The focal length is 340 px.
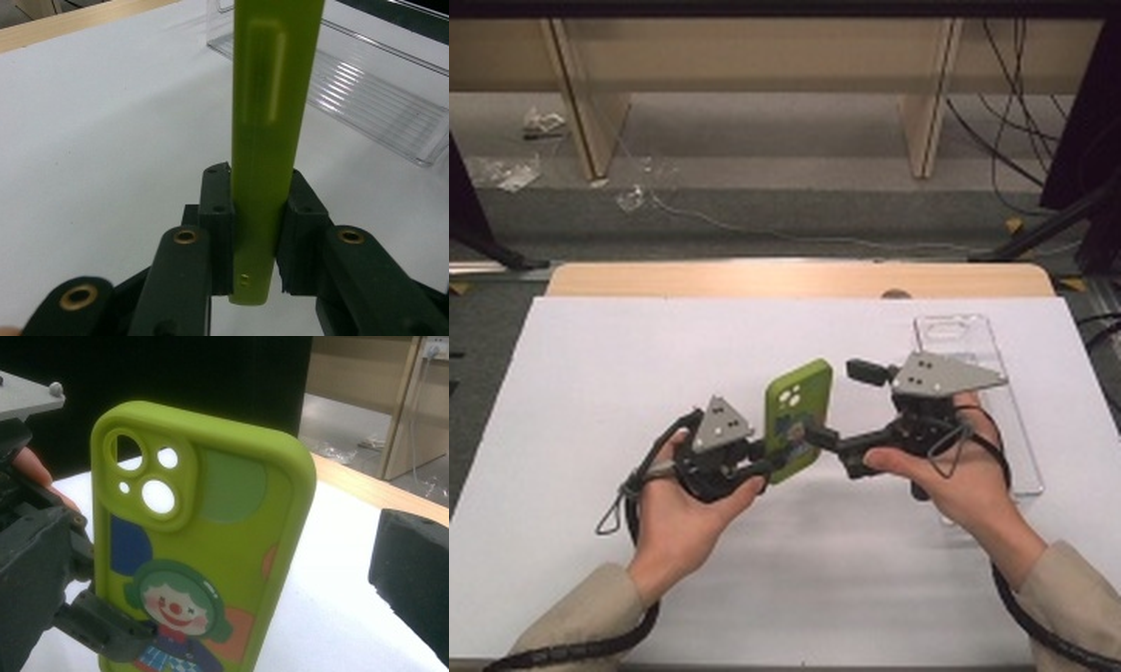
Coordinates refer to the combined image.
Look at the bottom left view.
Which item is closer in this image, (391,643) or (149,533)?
(149,533)

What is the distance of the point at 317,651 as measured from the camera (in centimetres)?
25.2

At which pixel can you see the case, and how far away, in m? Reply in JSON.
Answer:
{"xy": [210, 544], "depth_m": 0.095}

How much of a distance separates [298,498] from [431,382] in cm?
170.5

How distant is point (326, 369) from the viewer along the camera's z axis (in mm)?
1833

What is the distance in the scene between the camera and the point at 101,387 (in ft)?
3.23

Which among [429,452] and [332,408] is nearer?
[429,452]

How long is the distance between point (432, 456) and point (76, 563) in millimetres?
2147

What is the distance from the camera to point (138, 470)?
0.09m

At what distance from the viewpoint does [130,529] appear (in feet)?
0.35

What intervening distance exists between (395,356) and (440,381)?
21.5 cm

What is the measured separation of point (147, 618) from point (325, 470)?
0.44m

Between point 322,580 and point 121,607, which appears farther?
point 322,580

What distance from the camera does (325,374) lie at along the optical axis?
6.100 feet

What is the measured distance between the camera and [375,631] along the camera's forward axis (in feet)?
0.88

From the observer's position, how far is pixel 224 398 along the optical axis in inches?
56.41

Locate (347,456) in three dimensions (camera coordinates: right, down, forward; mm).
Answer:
(700, -271, 2001)

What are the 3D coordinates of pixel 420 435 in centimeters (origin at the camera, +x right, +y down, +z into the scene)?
(93.4, -33.2, 170.5)
